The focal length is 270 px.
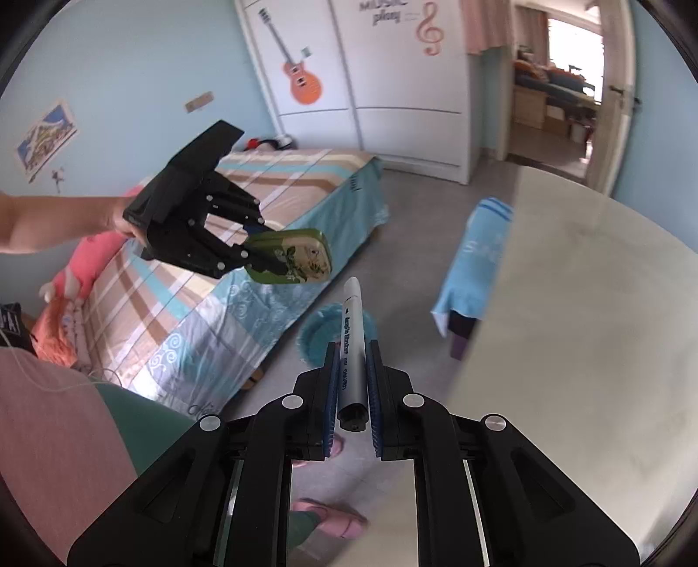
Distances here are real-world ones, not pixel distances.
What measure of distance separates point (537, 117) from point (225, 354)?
3.68m

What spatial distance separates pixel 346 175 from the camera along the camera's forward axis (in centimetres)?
107.3

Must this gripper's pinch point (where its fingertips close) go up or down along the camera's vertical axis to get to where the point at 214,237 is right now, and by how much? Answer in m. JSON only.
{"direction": "up", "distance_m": 0.081}

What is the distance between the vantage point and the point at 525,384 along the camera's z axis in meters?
0.19

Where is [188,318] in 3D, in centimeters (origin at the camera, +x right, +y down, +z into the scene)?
(-52.5, 10.6, 73.9)

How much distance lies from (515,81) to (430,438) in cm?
360.6

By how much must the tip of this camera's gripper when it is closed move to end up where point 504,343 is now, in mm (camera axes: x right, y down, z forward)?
(142, 18, 90)

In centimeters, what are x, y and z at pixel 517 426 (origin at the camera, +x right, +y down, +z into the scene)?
(13.8, 11.8, 17.0)

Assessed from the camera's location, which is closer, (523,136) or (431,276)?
(431,276)

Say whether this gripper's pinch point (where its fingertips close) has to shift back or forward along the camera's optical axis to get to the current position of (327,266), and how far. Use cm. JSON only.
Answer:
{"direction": "forward", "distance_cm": 13.9}

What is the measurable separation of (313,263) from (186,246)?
126 millimetres

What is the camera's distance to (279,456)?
0.05m

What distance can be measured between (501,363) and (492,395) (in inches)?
1.24

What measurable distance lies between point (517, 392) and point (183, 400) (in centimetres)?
91.1

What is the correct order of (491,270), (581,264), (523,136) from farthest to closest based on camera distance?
(523,136)
(491,270)
(581,264)

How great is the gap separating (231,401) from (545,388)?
3.754 ft

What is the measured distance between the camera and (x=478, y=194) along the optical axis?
1.55 m

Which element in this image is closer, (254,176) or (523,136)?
(254,176)

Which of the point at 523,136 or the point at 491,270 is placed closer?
the point at 491,270

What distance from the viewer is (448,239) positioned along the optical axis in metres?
1.35

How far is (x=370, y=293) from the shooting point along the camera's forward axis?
4.018 ft

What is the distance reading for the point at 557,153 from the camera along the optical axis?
5.968ft

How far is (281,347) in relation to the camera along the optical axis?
1124 mm

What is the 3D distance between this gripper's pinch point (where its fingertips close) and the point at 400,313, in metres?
1.03

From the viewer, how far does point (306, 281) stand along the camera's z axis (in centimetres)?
28.1

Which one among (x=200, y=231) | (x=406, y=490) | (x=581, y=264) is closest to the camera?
(x=406, y=490)

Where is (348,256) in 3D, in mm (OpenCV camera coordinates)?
(-16, -131, 1225)
